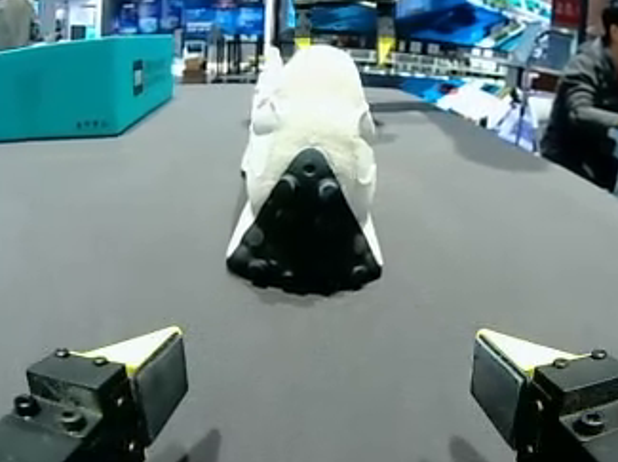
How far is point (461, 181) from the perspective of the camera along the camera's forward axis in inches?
15.57

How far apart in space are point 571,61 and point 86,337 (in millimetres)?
1763

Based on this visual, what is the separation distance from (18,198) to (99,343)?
242 mm

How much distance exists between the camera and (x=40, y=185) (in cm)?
34.5

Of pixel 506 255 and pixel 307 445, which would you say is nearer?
pixel 307 445

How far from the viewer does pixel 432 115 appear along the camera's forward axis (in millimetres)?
752

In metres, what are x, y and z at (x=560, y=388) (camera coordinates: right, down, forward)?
(0.046, 0.031, 0.061)

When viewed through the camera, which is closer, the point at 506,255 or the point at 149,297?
the point at 149,297

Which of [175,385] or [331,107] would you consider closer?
[175,385]

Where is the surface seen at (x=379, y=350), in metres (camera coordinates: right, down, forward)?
(0.032, 0.056, 0.180)

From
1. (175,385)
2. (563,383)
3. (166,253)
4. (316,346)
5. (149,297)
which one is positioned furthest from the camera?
(166,253)

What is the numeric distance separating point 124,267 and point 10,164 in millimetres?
328

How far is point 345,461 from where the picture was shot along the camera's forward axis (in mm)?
126

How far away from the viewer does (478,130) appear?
0.657 m

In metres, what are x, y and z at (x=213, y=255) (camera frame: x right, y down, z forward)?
(-0.061, 0.016, 0.253)

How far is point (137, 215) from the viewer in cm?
29.9

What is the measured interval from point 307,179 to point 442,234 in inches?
5.63

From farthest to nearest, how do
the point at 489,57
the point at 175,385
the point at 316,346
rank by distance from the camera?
the point at 489,57
the point at 316,346
the point at 175,385

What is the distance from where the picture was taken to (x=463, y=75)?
2.634 m

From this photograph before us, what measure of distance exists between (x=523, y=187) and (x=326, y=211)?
298 millimetres

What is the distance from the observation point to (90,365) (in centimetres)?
7.0

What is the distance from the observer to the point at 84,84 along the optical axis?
1.550 ft

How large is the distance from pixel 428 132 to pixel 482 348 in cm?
56.6
